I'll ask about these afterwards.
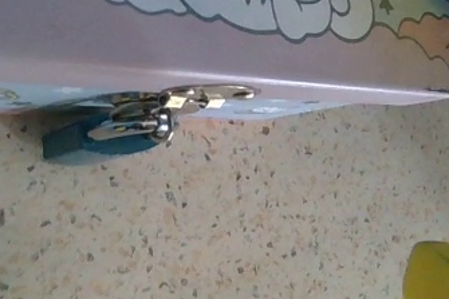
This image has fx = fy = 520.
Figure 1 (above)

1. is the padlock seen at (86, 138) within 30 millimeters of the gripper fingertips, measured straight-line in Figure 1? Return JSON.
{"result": false}
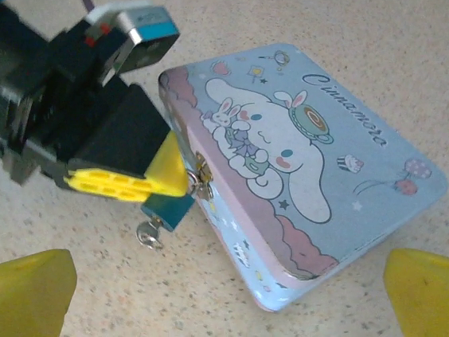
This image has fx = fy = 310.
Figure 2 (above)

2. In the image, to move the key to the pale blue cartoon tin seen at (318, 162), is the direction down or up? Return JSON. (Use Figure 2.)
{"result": "up"}
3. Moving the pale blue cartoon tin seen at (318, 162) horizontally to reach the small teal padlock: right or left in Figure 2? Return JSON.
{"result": "left"}
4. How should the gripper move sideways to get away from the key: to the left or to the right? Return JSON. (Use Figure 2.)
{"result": "right"}
